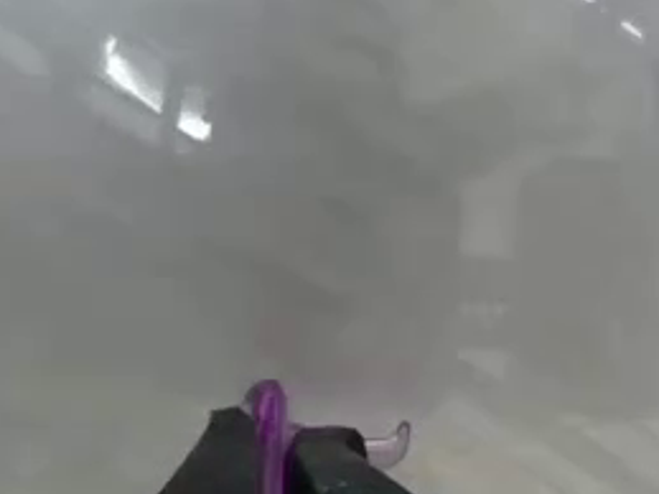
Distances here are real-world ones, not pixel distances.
Give an estimate of the distance between pixel (202, 199) and pixel (388, 141).
Answer:
2.5 centimetres
Range to pixel (276, 31)?
Answer:
10.4 centimetres
Quick one: depth of pixel (202, 199)?
Answer:
10.8 centimetres
Compute the depth of pixel (92, 11) in camera coordinates.
Answer:
10.2 centimetres
Give me the range from the camera to pixel (449, 156).
Answer:
10.9 centimetres
Need depth of pixel (601, 451) from the camera.
Answer:
12.0 centimetres
